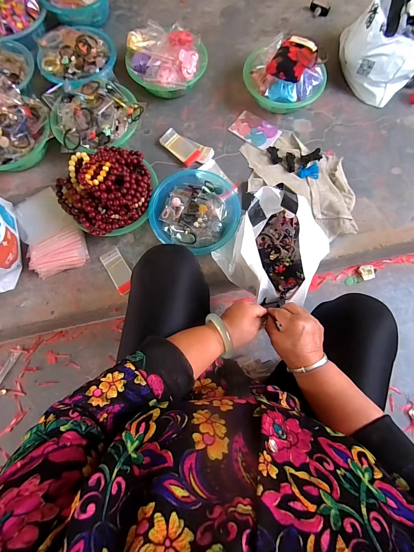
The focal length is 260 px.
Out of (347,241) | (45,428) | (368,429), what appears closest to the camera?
(45,428)

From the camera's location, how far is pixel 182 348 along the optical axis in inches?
14.45

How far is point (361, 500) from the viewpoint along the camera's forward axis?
0.204m

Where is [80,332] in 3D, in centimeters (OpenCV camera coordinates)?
(-41.0, 18.3, 83.9)

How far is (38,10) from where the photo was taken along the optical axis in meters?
0.822

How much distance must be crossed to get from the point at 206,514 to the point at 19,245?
726 mm

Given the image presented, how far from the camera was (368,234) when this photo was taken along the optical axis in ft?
2.336

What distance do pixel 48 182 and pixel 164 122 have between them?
1.296 feet

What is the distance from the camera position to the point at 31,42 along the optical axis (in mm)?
811

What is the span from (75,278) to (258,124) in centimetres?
70.6

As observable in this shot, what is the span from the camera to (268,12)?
0.948m

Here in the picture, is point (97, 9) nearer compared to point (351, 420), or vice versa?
point (351, 420)

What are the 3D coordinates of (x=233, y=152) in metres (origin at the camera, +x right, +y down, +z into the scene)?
(0.079, -0.372, 0.780)

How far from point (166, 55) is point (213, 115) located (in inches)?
7.74

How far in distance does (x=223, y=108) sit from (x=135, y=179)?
0.423 meters

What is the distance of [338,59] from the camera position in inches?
33.78

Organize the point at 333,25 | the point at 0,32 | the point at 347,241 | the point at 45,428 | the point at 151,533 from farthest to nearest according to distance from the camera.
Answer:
the point at 333,25
the point at 0,32
the point at 347,241
the point at 45,428
the point at 151,533

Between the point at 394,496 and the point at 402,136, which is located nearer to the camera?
the point at 394,496

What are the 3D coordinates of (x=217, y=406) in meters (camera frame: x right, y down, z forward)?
(0.012, 0.146, 0.290)

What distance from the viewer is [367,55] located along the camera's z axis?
76.5 cm

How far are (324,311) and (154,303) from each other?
0.336 metres

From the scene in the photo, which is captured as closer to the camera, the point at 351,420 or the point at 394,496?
the point at 394,496

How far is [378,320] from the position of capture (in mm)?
457
